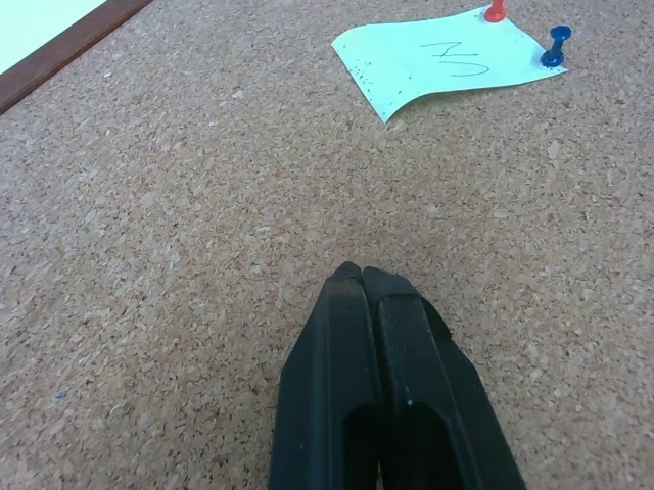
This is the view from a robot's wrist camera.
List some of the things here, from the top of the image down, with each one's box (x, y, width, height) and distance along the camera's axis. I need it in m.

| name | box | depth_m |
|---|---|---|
| green paper note | [332, 6, 234, 116] | 0.151 |
| blue push pin | [541, 26, 30, 41] | 0.146 |

